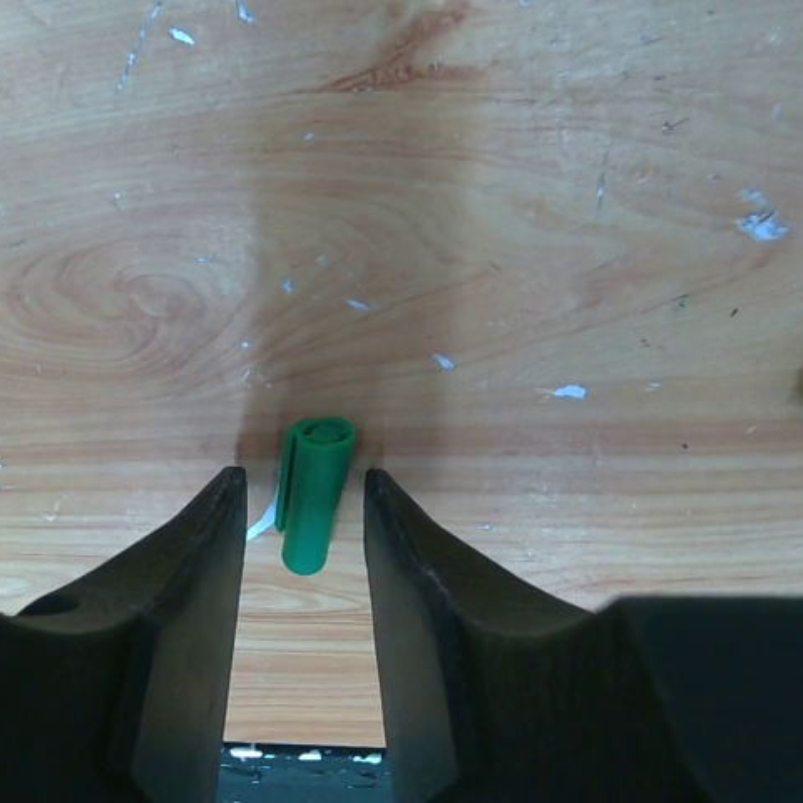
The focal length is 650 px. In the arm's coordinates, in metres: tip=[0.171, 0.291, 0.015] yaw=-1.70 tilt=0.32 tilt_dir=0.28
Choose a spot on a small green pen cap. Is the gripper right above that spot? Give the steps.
Small green pen cap: at (320, 444)
Going straight down, the gripper lands at: (281, 482)
Gap right in the picture ~ 0.009 m
Gap up in the picture ~ 0.015 m
Picture right, in the arm's axes = (cos(yaw), sin(yaw)) = (cos(-1.70), sin(-1.70)) = (-0.129, -0.992)
Picture up, in the arm's axes = (-sin(yaw), cos(yaw)) = (0.992, -0.129)
Move = gap right * picture right + gap up * picture up = 0.009 * (-0.129, -0.992) + 0.015 * (0.992, -0.129) = (0.014, -0.011) m
Goal = tip + move = (0.171, 0.291) + (0.014, -0.011) = (0.185, 0.280) m
Length of the move = sqrt(0.014**2 + (-0.011)**2) = 0.018 m
Lined up (within 0.02 m)? 0.018 < 0.02, so yes
